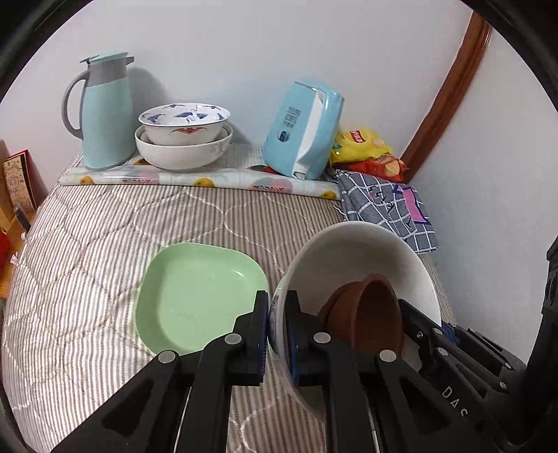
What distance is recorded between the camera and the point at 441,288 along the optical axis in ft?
1.302

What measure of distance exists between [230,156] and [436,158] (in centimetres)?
63.1

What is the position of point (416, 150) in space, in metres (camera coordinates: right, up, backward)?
(0.468, 0.307, -0.549)

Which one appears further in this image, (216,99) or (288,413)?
(216,99)

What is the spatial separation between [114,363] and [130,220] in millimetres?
213

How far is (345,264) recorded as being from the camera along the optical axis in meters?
0.140

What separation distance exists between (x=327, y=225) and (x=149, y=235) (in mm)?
308

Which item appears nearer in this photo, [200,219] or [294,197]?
[200,219]

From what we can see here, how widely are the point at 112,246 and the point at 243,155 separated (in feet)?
1.116

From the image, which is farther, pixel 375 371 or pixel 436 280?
pixel 436 280

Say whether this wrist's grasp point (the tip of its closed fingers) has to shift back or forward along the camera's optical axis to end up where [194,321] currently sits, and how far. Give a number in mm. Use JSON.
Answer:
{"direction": "forward", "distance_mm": 87}

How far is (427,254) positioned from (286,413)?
19.26 inches

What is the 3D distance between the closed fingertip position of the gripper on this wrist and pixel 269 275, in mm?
166

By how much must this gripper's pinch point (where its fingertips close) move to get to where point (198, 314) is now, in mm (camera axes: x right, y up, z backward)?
(-88, -48, -94)

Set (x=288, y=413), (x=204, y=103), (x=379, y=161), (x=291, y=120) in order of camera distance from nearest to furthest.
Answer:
1. (x=288, y=413)
2. (x=291, y=120)
3. (x=204, y=103)
4. (x=379, y=161)

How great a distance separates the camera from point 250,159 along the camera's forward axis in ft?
1.505

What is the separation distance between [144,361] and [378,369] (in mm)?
236

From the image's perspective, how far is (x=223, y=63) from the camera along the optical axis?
1.073 feet

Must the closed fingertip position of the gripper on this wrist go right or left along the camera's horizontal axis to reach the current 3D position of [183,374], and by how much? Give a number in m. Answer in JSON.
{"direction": "left", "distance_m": 0.034}

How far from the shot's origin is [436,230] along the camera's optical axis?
0.537m

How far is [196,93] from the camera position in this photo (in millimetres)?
371

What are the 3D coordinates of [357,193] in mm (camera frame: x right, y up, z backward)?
(156, 94, -380)

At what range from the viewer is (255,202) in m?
0.374

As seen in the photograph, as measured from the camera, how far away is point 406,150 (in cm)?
58.5

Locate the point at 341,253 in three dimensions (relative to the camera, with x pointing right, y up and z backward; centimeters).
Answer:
(4.3, -0.7, -13.5)

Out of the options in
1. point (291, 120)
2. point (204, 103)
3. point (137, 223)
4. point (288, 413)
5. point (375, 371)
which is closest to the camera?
point (375, 371)

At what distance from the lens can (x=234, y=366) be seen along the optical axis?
0.068 m
